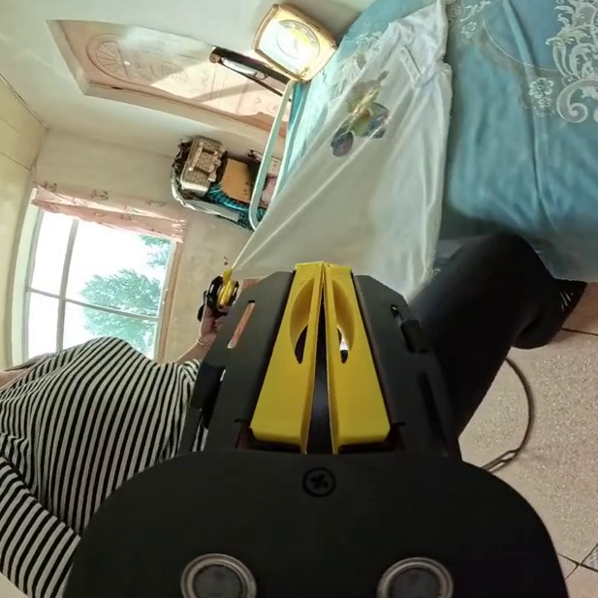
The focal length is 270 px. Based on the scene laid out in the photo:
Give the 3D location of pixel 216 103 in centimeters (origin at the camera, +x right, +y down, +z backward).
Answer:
(-66.3, -147.0, -168.0)

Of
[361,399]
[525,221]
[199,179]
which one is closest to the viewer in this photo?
[361,399]

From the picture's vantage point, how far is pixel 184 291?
3.045 meters

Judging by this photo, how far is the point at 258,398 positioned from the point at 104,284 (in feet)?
11.759

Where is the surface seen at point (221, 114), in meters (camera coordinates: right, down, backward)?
(-0.672, -1.496, -1.863)

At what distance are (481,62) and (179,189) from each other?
2540mm

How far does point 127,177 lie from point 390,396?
3.340 m

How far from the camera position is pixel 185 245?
9.554ft

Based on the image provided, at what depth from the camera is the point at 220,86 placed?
1.449m

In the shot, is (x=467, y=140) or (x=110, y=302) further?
(x=110, y=302)

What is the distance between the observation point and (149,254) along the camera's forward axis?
288.5 centimetres

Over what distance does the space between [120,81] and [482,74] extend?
2.406 metres

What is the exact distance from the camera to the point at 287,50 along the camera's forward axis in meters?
0.920

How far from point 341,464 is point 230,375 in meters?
0.039

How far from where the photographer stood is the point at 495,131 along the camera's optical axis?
24.8 centimetres

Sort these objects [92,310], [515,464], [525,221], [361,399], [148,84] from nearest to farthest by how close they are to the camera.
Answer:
[361,399] < [525,221] < [515,464] < [148,84] < [92,310]

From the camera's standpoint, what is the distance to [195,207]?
242.6 centimetres

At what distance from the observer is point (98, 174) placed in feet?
7.615

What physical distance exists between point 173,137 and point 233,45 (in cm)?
148.6

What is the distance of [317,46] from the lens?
83.6cm

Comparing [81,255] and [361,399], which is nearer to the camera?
[361,399]

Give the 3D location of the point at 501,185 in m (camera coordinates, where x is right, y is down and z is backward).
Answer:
(0.240, -0.131, -0.246)

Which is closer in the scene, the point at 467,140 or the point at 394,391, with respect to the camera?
the point at 394,391
